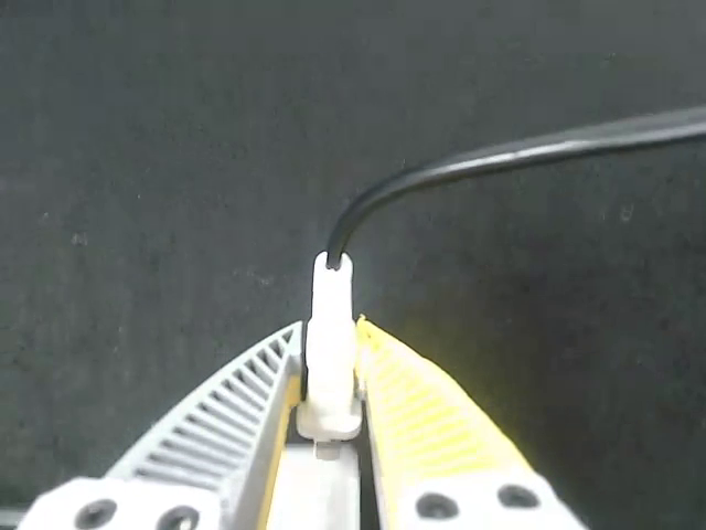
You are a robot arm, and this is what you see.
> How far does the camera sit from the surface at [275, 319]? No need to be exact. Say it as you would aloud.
eighteen centimetres
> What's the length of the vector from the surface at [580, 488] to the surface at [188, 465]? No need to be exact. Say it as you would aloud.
thirteen centimetres
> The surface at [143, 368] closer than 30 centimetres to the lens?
yes
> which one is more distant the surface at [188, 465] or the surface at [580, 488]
the surface at [580, 488]
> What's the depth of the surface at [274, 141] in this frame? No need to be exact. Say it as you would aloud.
twenty-two centimetres
